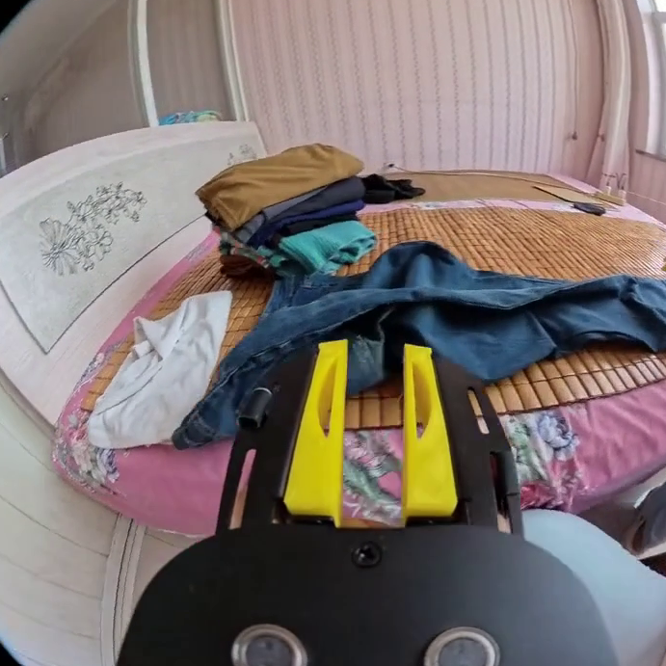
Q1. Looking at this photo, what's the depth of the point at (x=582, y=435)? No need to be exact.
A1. I'd estimate 20 cm.

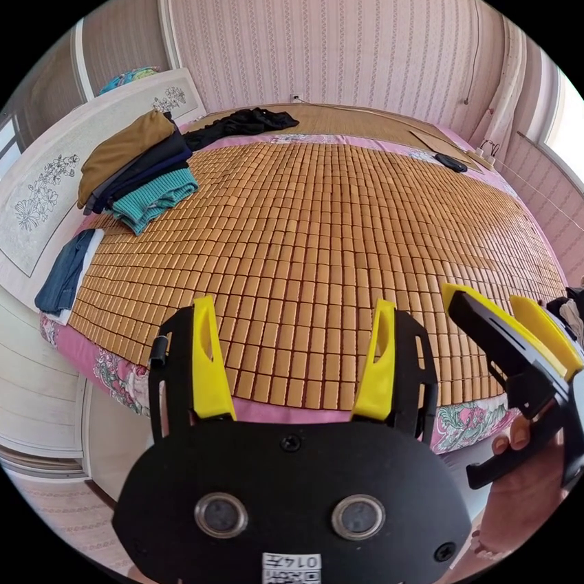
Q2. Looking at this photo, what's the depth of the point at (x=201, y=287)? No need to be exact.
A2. I'd estimate 33 cm.

